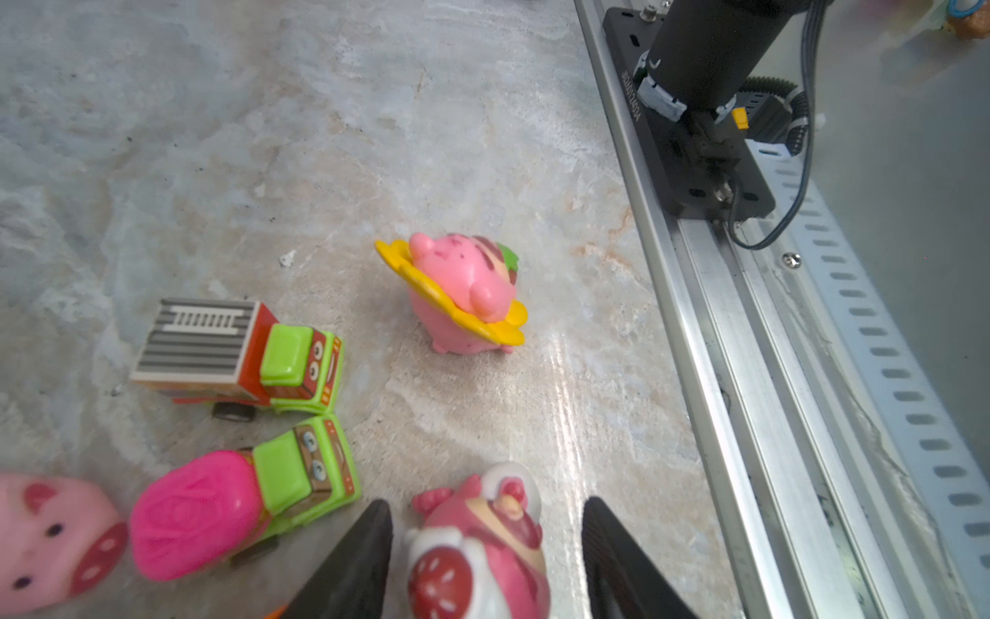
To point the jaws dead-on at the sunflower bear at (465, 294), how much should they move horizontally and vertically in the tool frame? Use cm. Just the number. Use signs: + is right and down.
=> (-0.5, -4.6)
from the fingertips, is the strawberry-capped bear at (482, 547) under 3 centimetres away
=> Yes.
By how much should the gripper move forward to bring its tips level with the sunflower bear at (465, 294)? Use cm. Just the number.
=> 3.6
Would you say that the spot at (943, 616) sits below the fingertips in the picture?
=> Yes.
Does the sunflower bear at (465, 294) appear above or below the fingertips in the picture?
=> Above.
